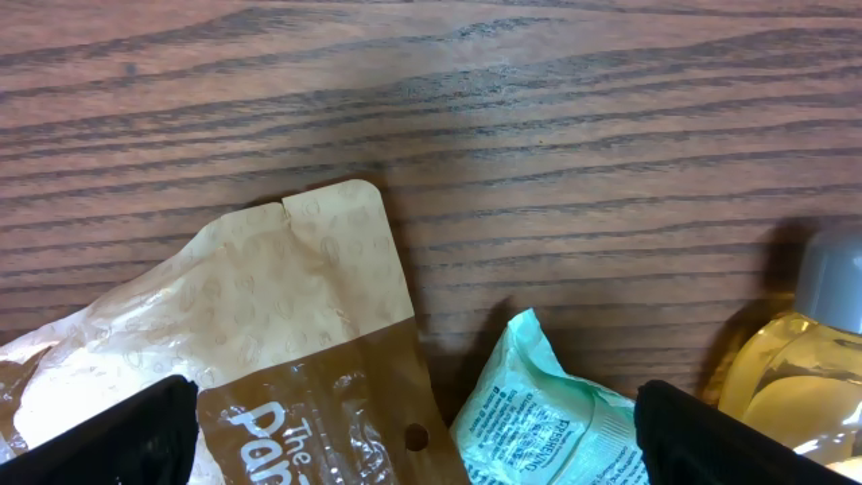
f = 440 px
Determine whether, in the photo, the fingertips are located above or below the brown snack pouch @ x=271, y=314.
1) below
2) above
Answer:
1)
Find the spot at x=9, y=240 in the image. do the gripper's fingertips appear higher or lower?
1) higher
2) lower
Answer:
2)
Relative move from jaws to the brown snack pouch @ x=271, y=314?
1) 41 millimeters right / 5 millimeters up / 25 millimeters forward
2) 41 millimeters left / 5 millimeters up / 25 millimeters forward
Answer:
2)
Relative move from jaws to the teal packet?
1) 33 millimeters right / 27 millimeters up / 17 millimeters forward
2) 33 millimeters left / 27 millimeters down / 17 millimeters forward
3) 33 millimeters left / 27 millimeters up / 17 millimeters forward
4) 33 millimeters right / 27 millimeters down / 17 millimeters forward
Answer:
4)
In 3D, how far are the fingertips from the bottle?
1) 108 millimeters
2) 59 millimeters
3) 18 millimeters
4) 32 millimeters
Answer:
1)
